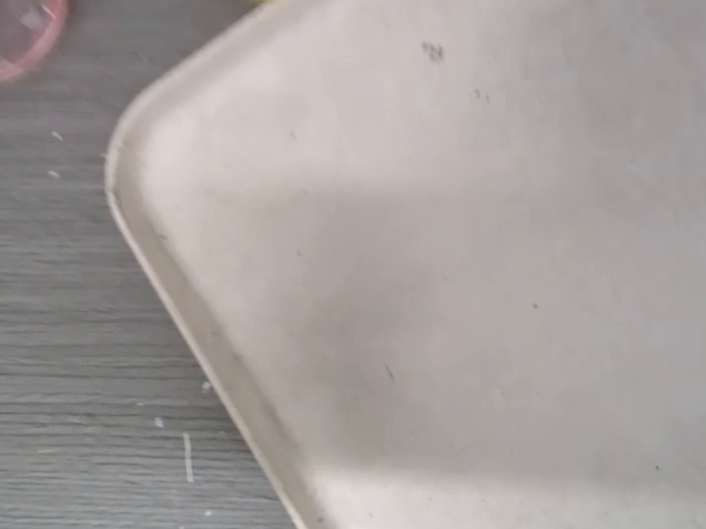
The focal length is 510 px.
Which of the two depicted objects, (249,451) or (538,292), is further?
(538,292)

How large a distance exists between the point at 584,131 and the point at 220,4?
141 millimetres

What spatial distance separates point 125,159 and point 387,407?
0.416 ft

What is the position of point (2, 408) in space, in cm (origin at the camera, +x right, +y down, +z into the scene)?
(-13.0, 4.9, 16.5)

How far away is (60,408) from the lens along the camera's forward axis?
167 mm

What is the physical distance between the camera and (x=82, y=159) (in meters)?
0.187

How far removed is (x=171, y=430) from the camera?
16.9 centimetres

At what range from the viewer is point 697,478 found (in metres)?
0.183

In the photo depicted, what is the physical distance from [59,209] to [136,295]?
4.4cm

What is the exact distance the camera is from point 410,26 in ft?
0.683

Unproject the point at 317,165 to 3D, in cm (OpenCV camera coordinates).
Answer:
(-1.5, -3.3, 19.4)

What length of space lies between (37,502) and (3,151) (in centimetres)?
12.5

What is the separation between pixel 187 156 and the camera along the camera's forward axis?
0.189m

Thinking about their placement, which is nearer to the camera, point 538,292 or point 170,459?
point 170,459

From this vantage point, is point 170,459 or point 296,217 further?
point 296,217

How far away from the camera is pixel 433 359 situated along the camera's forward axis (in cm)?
18.4

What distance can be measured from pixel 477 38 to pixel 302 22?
65 mm

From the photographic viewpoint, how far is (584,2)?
215 millimetres

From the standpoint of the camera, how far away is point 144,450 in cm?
16.7

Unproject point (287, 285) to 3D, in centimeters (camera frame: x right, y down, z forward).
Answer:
(-2.5, 0.8, 18.4)

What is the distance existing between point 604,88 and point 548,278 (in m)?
0.068
